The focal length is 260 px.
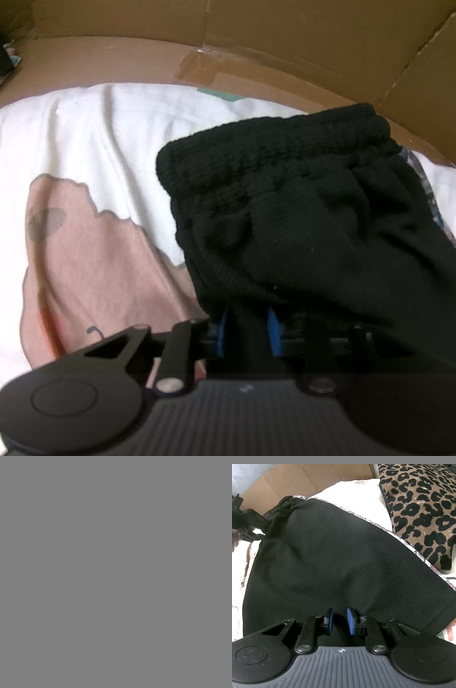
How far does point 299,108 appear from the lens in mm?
216

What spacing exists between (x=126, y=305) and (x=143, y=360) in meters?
0.068

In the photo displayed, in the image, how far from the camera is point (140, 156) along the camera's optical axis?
0.540ft

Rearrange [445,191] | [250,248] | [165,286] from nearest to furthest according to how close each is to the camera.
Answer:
1. [250,248]
2. [165,286]
3. [445,191]

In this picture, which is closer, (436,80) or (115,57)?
(436,80)

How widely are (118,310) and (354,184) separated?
14.8cm

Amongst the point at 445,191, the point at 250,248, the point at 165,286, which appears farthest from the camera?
the point at 445,191

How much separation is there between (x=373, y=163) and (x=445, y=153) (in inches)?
8.42

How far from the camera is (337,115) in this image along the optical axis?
0.428ft

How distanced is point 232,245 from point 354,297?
2.55 inches

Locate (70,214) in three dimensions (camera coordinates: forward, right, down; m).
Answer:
(0.145, -0.101, -0.010)

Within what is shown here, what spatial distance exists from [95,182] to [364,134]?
0.167 meters

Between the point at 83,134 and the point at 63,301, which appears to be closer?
the point at 63,301

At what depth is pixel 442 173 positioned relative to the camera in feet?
0.622

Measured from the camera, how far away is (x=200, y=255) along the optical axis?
12.0cm

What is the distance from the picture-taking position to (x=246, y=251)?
11.6cm

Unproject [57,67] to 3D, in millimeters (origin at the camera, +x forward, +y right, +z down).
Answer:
(223, -212, -201)

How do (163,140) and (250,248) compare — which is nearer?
(250,248)

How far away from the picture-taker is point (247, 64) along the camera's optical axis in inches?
9.16

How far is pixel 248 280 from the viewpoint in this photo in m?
0.115

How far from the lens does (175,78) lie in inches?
8.48

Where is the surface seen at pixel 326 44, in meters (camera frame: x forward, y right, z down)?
(0.188, 0.087, -0.174)

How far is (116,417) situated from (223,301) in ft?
0.272
